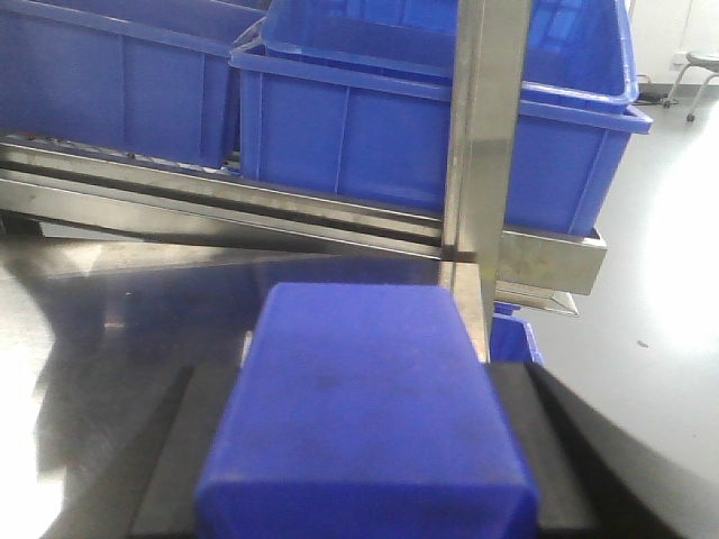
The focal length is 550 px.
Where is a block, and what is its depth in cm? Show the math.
Pixel: (360, 449)
Opposite edges: (225, 410), (502, 410)
Size in pixels = 502 - 225 = 277 px
Real size ≈ 4.1 cm
Depth = focal length · real size / size in pixels = 550 · 4.1 / 277 = 8.1 cm
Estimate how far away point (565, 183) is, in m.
0.610
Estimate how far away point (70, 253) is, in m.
0.620
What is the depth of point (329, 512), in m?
0.071
